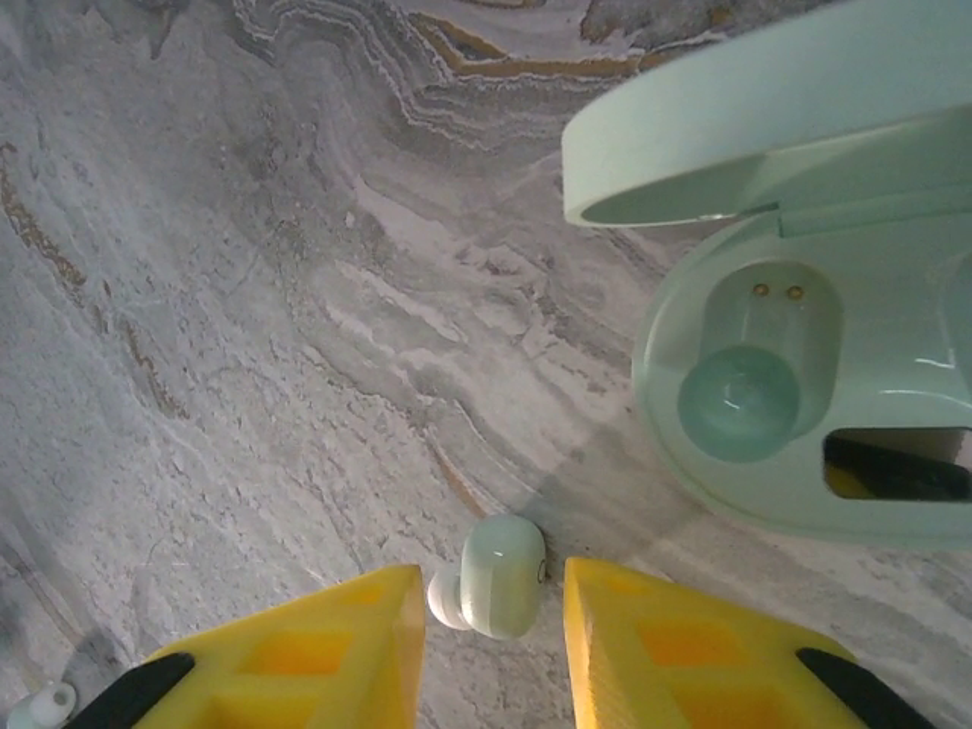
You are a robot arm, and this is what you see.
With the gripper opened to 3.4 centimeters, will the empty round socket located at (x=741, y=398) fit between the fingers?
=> yes
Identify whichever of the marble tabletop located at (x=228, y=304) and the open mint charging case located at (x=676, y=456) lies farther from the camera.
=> the marble tabletop
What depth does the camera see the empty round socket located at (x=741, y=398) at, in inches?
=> roughly 2.9 inches
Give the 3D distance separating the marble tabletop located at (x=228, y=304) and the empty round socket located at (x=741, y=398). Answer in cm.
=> roughly 11.7 centimeters
